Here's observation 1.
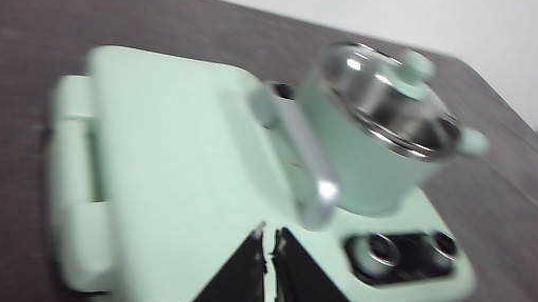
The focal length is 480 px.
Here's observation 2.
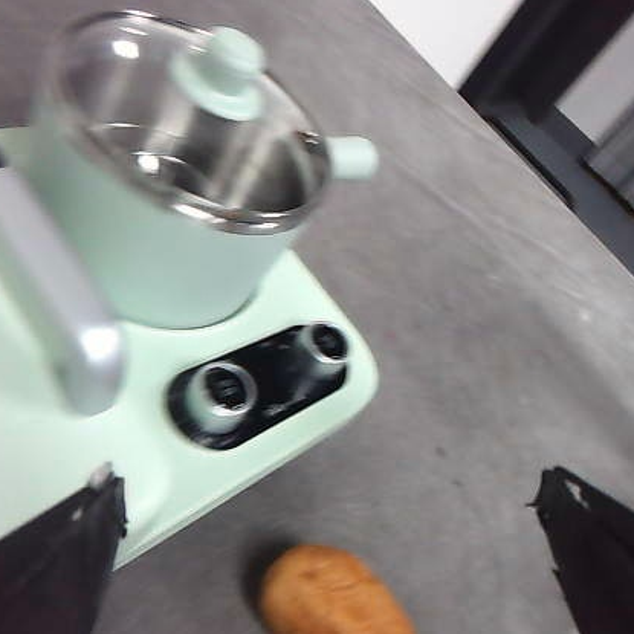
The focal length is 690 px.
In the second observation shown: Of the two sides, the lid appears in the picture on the left.
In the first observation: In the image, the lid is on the right.
